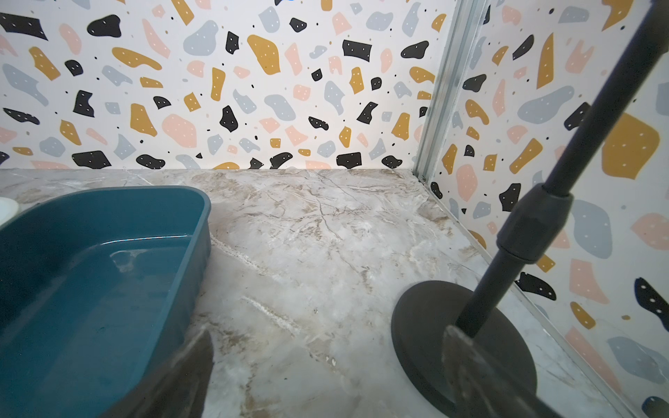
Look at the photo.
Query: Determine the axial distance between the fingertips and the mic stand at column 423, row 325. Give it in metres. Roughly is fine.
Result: 0.08 m.
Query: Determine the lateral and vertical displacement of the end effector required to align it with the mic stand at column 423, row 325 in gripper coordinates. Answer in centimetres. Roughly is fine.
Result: Right by 8 cm and down by 9 cm.
